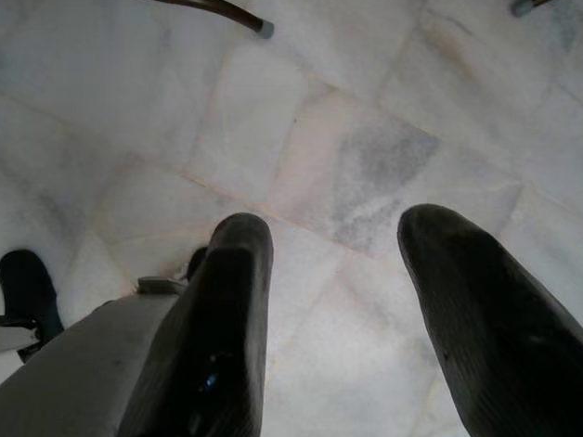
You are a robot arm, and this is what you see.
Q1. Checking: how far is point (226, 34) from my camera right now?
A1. About 25.3 in

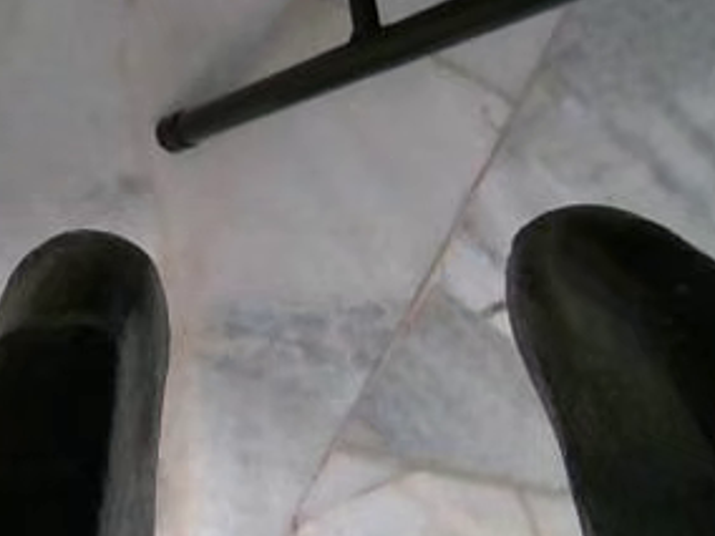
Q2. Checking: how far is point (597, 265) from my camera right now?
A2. About 3.6 in

